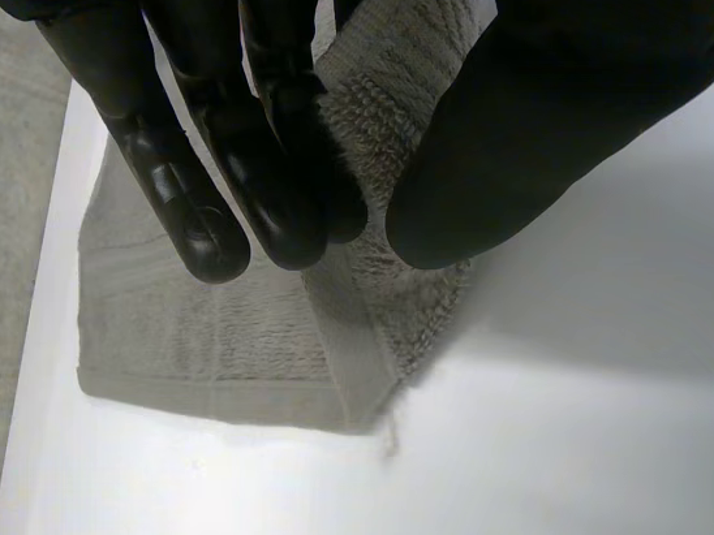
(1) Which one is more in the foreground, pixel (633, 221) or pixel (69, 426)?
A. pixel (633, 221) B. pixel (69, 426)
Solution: A
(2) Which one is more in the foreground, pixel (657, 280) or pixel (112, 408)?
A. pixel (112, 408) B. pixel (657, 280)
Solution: B
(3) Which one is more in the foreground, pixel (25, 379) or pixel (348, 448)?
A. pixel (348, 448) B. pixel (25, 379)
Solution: A
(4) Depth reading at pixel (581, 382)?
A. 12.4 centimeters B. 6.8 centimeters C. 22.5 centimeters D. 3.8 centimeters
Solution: A
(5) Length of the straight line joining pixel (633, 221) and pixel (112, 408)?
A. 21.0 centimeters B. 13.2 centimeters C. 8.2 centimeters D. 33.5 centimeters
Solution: D
